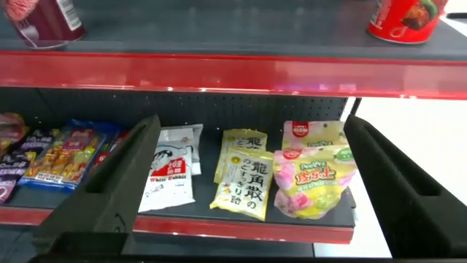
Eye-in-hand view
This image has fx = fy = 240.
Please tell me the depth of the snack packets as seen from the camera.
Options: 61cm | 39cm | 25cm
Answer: 61cm
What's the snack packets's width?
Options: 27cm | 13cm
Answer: 13cm
